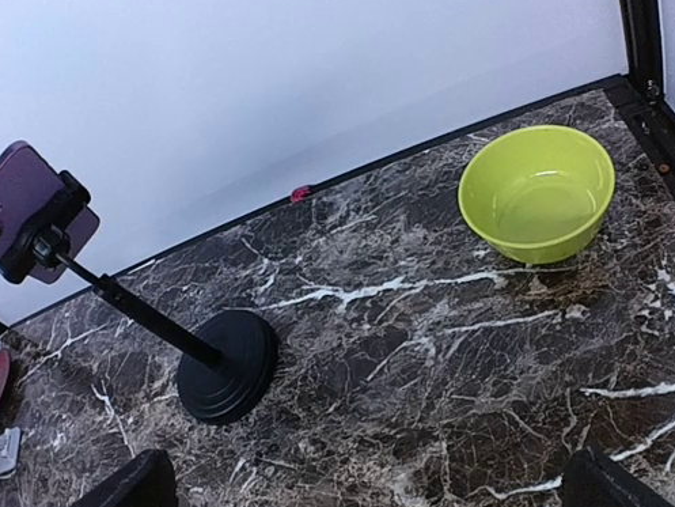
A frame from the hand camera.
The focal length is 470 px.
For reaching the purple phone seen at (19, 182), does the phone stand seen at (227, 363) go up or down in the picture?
up

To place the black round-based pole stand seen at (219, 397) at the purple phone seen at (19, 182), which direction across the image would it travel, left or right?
left

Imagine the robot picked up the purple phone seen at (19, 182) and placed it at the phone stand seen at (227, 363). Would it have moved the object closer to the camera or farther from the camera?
farther

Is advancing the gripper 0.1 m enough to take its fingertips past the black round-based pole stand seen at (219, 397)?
No.

